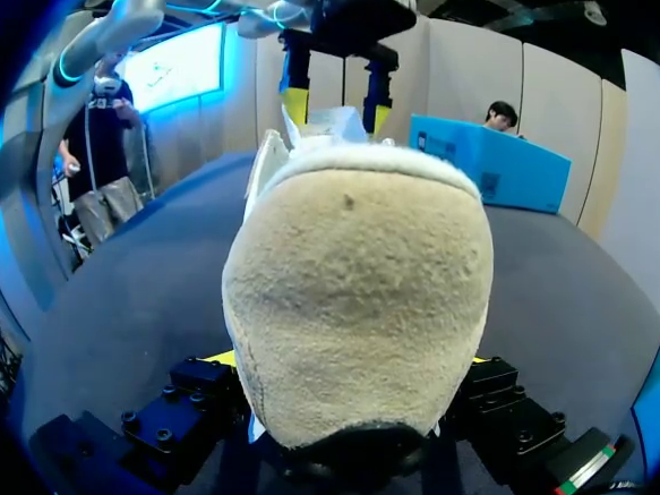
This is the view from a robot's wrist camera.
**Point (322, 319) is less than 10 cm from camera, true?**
yes

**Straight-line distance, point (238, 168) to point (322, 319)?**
approx 63.1 cm

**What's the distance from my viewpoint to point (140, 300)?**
Maybe 16.9 cm.

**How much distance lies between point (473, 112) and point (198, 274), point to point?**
I'd say 205.5 cm.

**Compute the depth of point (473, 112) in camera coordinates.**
It's about 141.1 cm away.

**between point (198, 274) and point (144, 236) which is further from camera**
I think point (144, 236).

